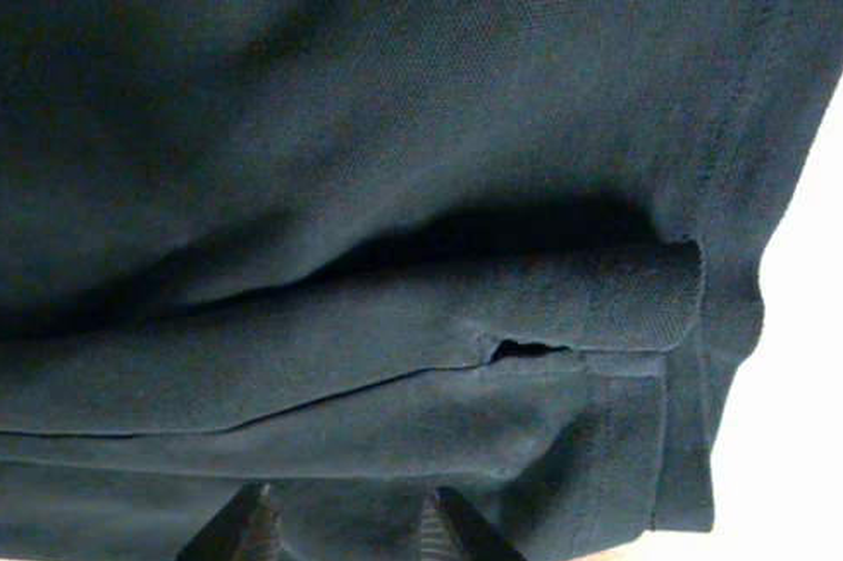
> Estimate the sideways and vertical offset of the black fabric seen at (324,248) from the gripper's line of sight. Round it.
1 centimeter left and 2 centimeters up to line up with the black fabric seen at (324,248).
